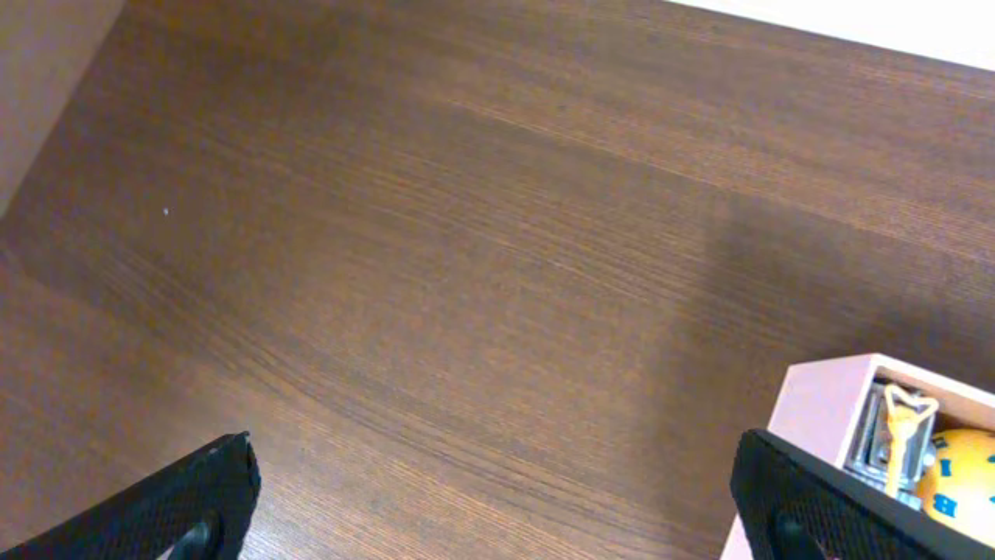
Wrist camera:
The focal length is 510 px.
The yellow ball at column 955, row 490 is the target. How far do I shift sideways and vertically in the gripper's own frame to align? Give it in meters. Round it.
Go 0.25 m to the right and 0.15 m down.
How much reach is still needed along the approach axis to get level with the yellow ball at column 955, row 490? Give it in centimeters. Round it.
Around 12 cm to go.
